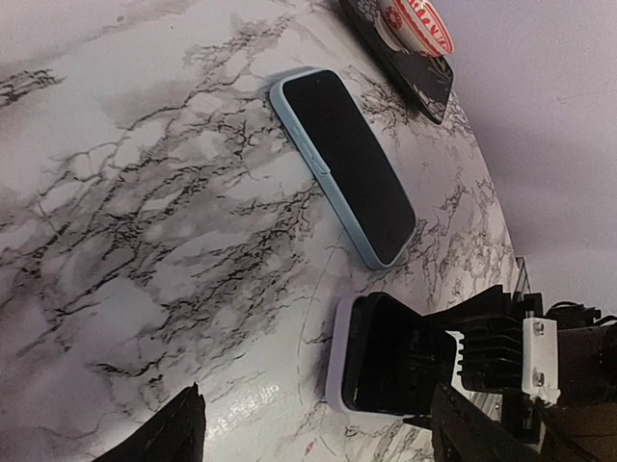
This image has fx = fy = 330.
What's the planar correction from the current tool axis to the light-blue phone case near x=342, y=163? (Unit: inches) 0.7 inches to the right and 1.7 inches up
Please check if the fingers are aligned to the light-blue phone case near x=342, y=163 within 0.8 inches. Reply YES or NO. NO
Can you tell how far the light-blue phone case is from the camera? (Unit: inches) 8.4 inches
